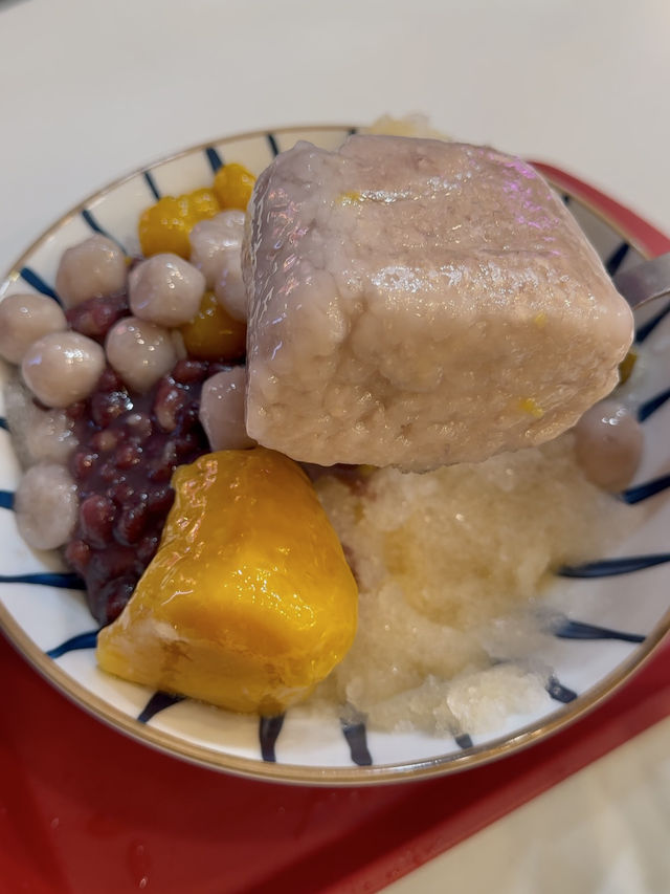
The estimated width of the yellow sweet potato chunk is 41 mm.
The large taro block is approximately 62 mm in width.
The 3D distance between the large taro block @ column 420, row 305 and the yellow sweet potato chunk @ column 238, row 590 comes to 52 mm.
